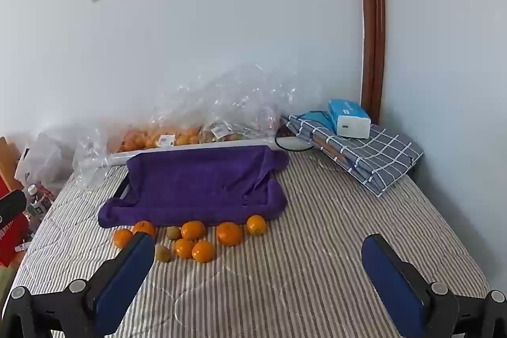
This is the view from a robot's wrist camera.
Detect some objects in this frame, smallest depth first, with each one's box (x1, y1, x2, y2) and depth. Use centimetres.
- small brown fruit: [155, 244, 171, 263]; 35.4 cm
- orange citrus fruit: [192, 240, 215, 263]; 35.4 cm
- orange citrus fruit: [175, 238, 194, 259]; 36.3 cm
- orange citrus fruit: [112, 228, 133, 249]; 37.0 cm
- orange citrus fruit: [216, 222, 243, 246]; 37.9 cm
- orange citrus fruit: [132, 221, 156, 238]; 38.5 cm
- orange citrus fruit: [246, 215, 267, 235]; 39.2 cm
- orange citrus fruit: [181, 220, 206, 241]; 39.2 cm
- checkered folded cloth: [287, 116, 423, 197]; 50.0 cm
- purple towel: [98, 145, 288, 228]; 51.2 cm
- blue white box: [328, 99, 371, 139]; 56.9 cm
- clear plastic bag: [73, 64, 325, 189]; 63.9 cm

